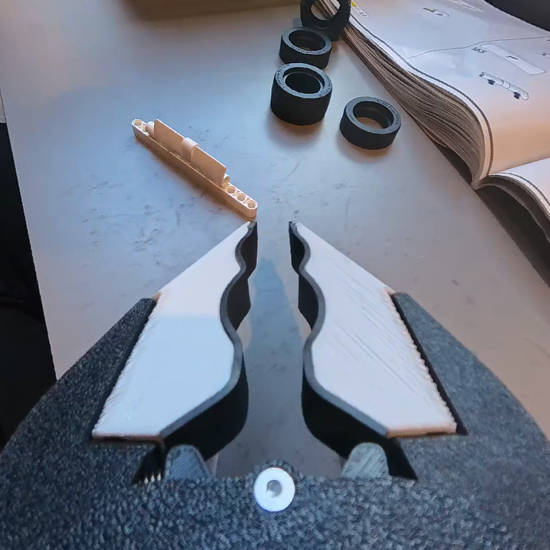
### Where along the depth axis is the surface at 105,245, counting from the camera, in millimeters? Say it as you would aloud.
One hundred ninety-one millimetres

### How far apart are the surface at 440,347 and the surface at 542,355 in real space, point to point, in millimeters? Say it as you would aloud.
One hundred fifty-eight millimetres

### which is deeper the surface at 541,505 or the surface at 138,219
The surface at 138,219

